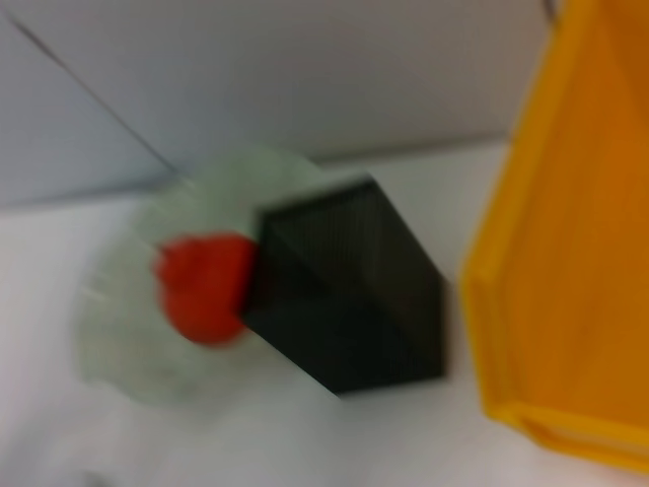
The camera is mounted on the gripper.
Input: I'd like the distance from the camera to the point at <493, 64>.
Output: 38.8 centimeters
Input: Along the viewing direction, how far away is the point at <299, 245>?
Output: 35.8 centimeters
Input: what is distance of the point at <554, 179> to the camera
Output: 27.9 centimeters
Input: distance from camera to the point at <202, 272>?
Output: 41.9 centimeters
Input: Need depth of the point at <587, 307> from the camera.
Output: 32.0 centimeters
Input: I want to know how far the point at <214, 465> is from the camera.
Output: 38.4 centimeters
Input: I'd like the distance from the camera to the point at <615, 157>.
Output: 33.8 centimeters
